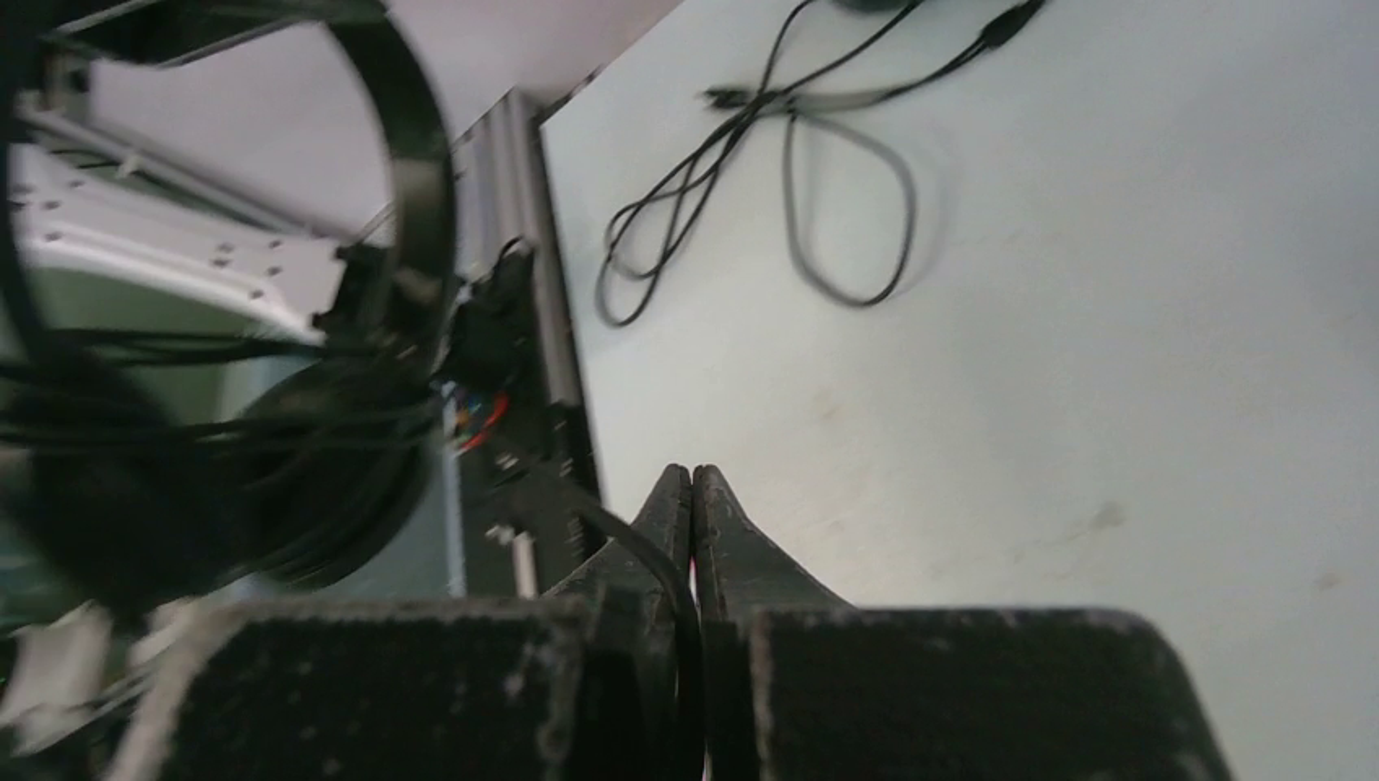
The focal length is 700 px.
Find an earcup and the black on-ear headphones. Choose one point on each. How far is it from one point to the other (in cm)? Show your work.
Earcup: at (337, 495), depth ≈ 19.9 cm
Black on-ear headphones: at (160, 505), depth ≈ 15.2 cm
Offset in the image plane ≈ 1.6 cm
Depth offset = 19.9 - 15.2 = 4.7 cm
Distance = √(offset in the image plane² + depth offset²) = √(1.6² + 4.7²) = 5.0 cm
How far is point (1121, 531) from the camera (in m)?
0.291
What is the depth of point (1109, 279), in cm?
32.2
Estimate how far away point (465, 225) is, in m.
0.675
